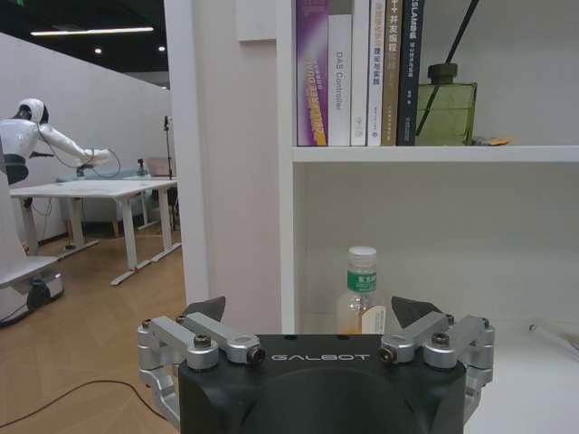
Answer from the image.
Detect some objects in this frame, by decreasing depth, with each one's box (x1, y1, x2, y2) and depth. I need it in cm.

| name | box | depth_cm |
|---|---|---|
| white table | [10, 179, 181, 286] | 289.8 |
| white pen | [529, 317, 579, 357] | 62.8 |
| green glass diffuser bottle | [416, 63, 477, 146] | 51.9 |
| clear plastic bottle | [337, 246, 386, 335] | 48.9 |
| white book | [328, 0, 352, 146] | 47.8 |
| white book | [367, 0, 386, 146] | 47.6 |
| white book | [351, 0, 370, 146] | 46.6 |
| purple book | [296, 0, 329, 146] | 46.2 |
| brown book | [382, 0, 403, 146] | 45.0 |
| black book | [397, 0, 425, 146] | 44.3 |

